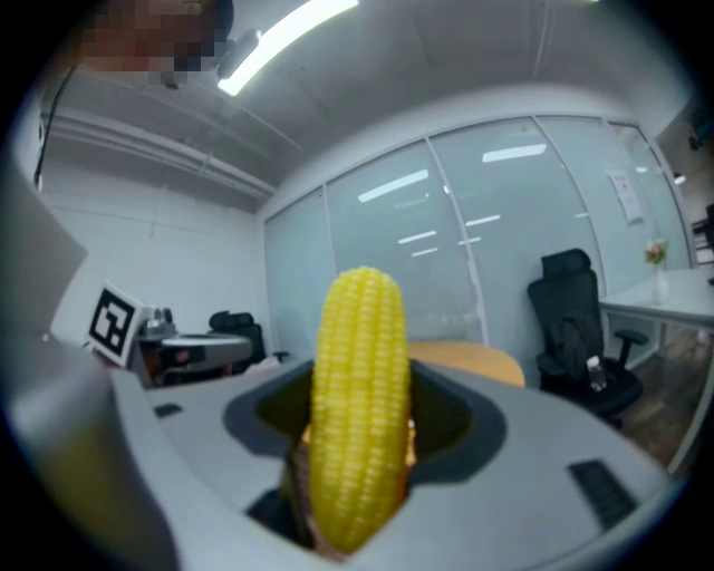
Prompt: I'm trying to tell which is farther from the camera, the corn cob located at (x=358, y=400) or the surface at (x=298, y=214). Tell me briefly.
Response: Farther: the surface at (x=298, y=214)

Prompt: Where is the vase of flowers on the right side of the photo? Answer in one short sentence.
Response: The vase is on the white table.

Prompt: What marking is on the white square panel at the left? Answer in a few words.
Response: A black-and-white square fiducial pattern

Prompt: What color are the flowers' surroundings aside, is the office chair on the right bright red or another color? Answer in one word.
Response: Black

